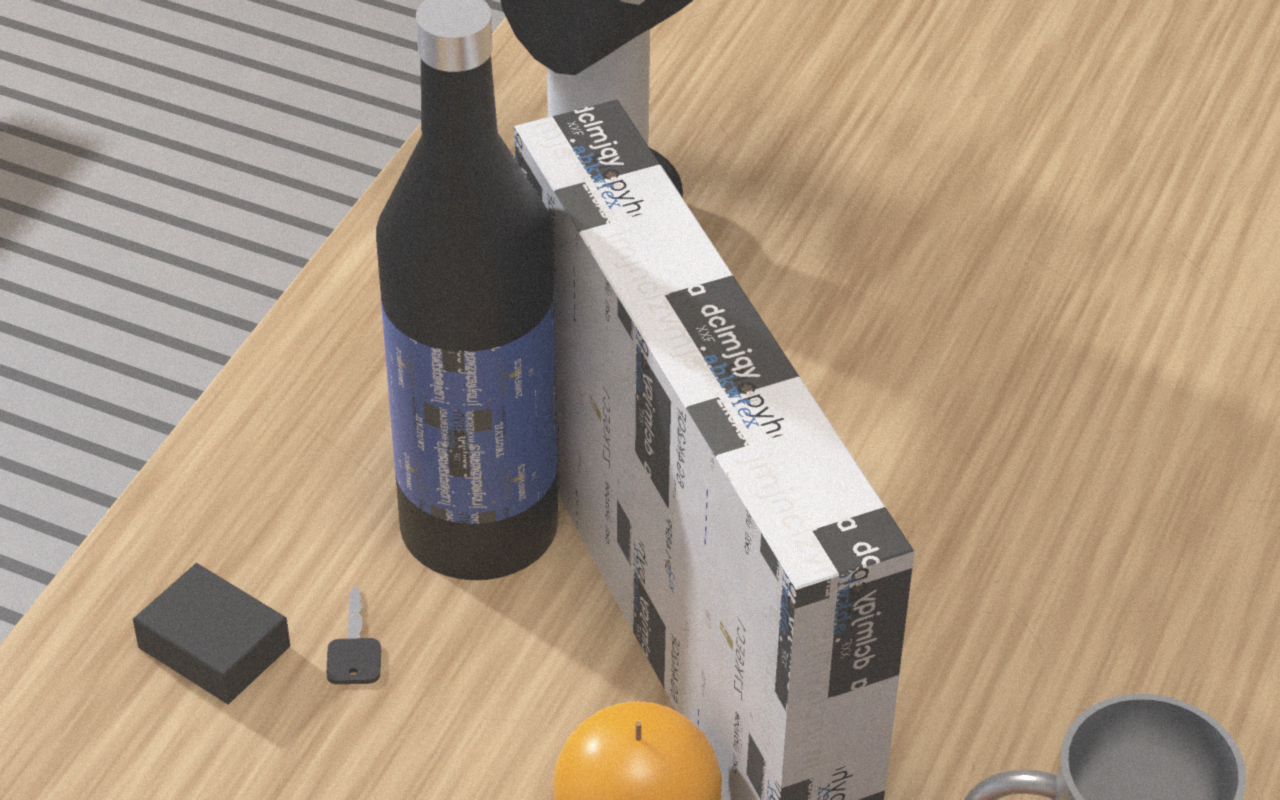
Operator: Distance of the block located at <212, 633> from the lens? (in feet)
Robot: 4.0 feet.
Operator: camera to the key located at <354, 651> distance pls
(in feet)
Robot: 4.0 feet.
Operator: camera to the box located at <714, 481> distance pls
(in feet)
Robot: 3.5 feet.
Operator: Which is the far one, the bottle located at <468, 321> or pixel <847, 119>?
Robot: Pixel <847, 119>.
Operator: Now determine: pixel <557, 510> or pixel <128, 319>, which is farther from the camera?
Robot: Pixel <128, 319>.
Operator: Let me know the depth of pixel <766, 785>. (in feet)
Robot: 3.6 feet.
